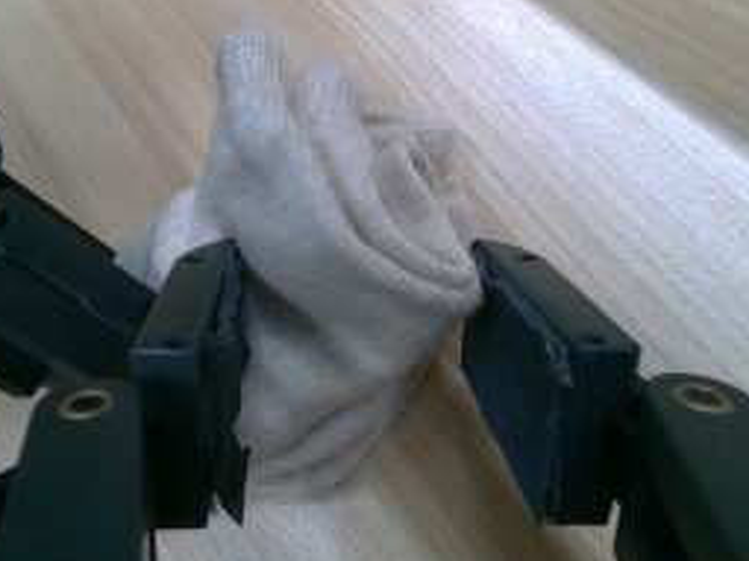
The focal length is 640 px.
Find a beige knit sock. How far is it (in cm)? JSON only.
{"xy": [327, 189], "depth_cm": 7.9}
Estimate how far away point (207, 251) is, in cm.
8.7
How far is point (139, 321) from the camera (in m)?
0.103
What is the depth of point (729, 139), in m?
0.113
